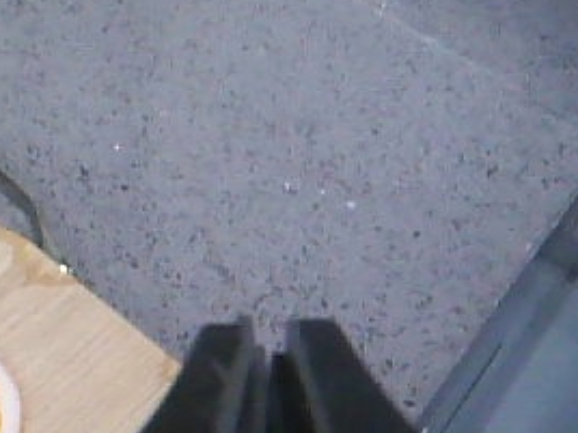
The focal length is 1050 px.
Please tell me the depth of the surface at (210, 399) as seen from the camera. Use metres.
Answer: 0.103
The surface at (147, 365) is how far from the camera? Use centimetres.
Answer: 32.4
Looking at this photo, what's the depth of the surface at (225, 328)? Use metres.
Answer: 0.121
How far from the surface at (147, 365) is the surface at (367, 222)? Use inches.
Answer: 4.4
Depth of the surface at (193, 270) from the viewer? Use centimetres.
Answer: 37.2
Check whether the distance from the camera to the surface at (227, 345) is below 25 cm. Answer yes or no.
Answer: Yes
